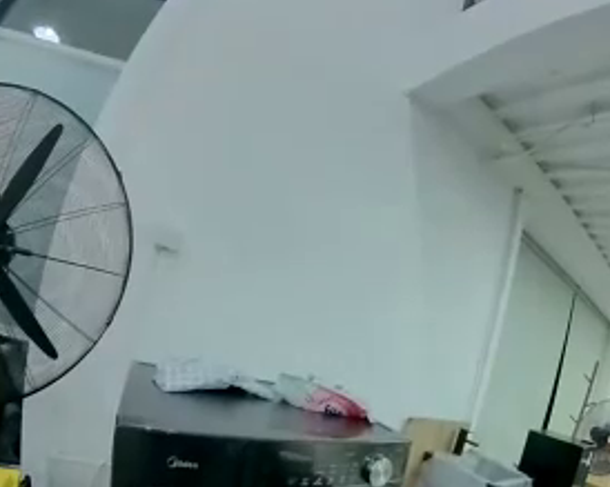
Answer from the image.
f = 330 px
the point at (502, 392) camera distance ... 6.8 feet.
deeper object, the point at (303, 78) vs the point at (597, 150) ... The point at (597, 150).
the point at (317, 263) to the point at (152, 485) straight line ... 3.5 feet.
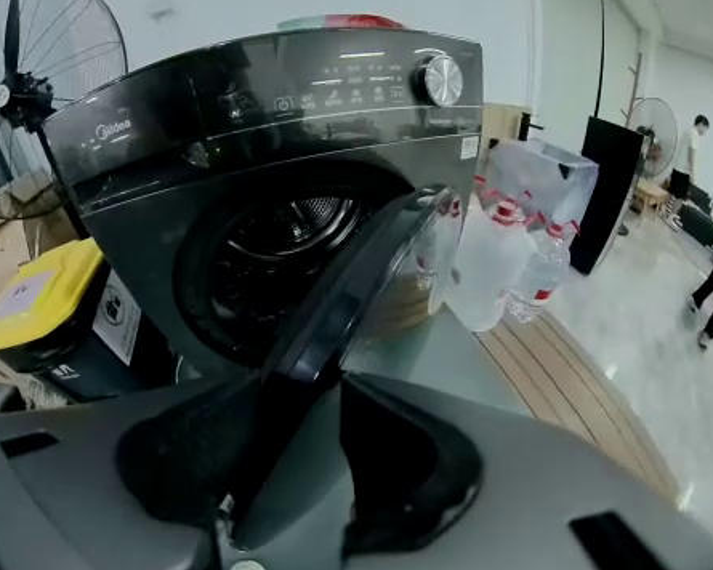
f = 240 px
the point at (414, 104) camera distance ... 0.8 feet.
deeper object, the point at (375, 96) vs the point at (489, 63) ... The point at (489, 63).
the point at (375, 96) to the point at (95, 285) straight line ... 2.3 feet.
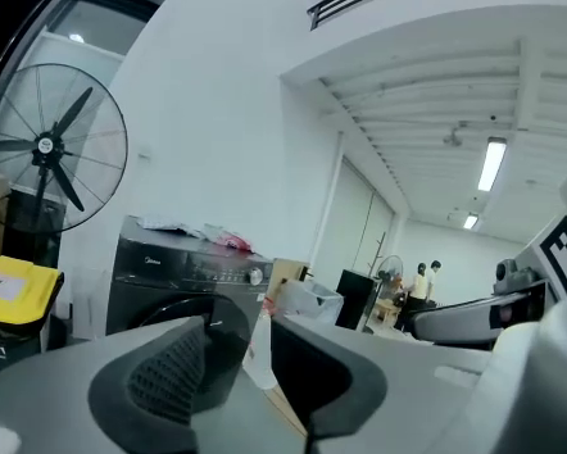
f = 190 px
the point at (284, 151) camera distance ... 5.6 feet.
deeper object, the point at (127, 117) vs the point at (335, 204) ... The point at (335, 204).
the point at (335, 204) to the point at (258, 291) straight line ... 7.2 feet.
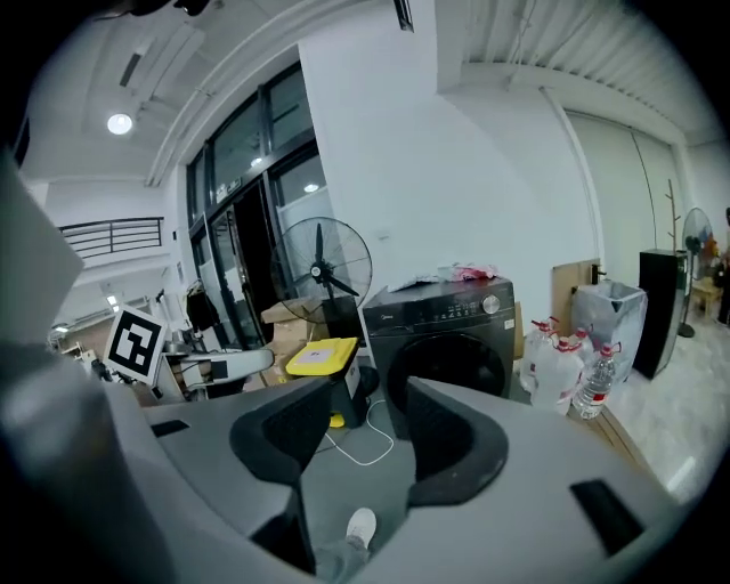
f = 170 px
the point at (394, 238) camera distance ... 4.3 feet.
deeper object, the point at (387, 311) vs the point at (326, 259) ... The point at (326, 259).
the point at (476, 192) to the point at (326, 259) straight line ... 4.0 feet.
